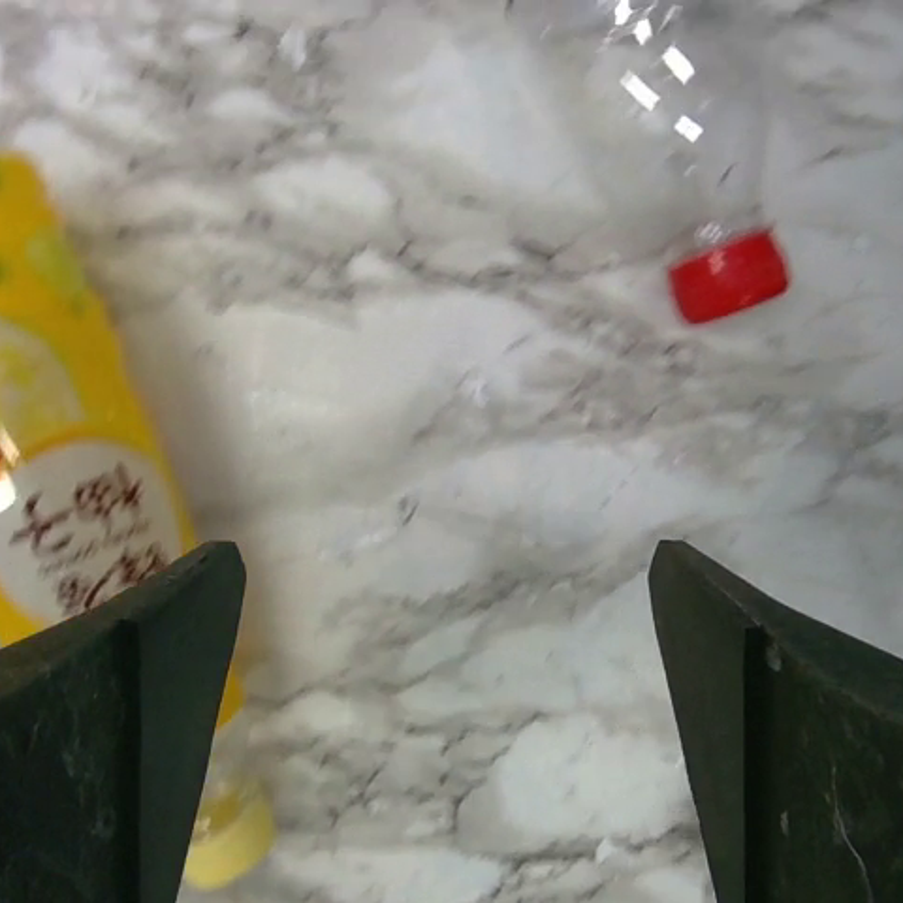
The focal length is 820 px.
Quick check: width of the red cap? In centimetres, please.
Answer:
1.8 cm
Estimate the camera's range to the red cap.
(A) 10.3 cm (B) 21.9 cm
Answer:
B
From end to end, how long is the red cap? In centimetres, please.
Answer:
2.9 cm
